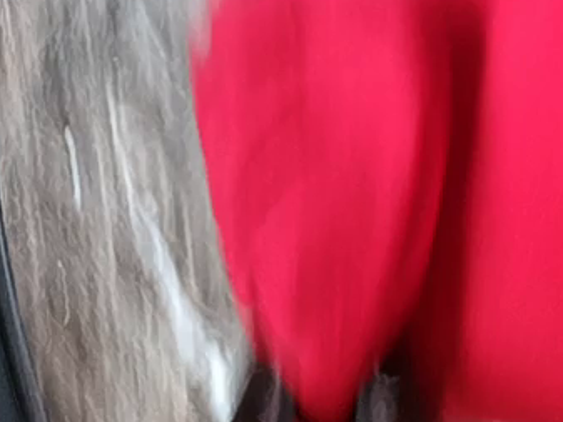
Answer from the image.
Question: If you measured straight from pixel x=161, y=169 to pixel x=388, y=252 with a ruler, what would you get (centimetres)? No need to be exact.
Answer: 6

Question: How far off is pixel x=214, y=356 from whoever took this picture (centimetres)? No need to be exact.
Answer: 12

Question: Work out how much farther pixel x=161, y=169 lies from the camera than pixel x=388, y=252 does. Give it in centimetres. No need to be exact.
Answer: 5

Question: Which sits further from the lens, pixel x=142, y=117 or pixel x=542, y=15?
Answer: pixel x=142, y=117

